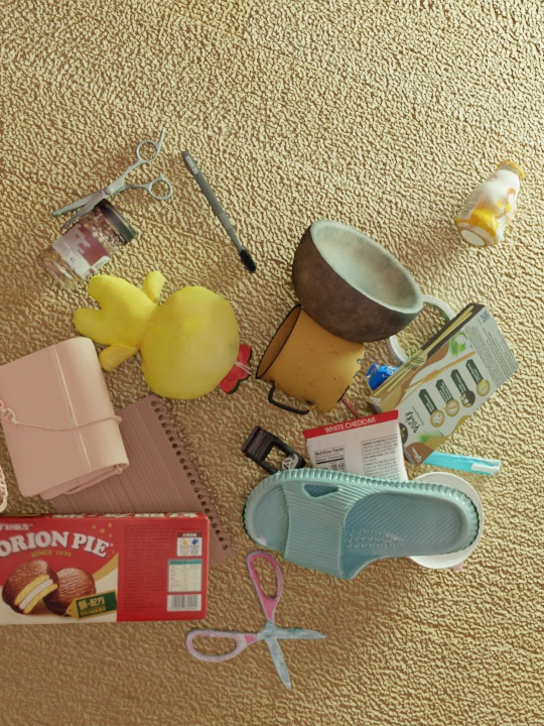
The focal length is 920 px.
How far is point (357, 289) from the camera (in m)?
1.040
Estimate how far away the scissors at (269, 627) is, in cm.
109.2
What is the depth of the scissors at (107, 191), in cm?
108.3
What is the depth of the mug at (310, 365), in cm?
107.4
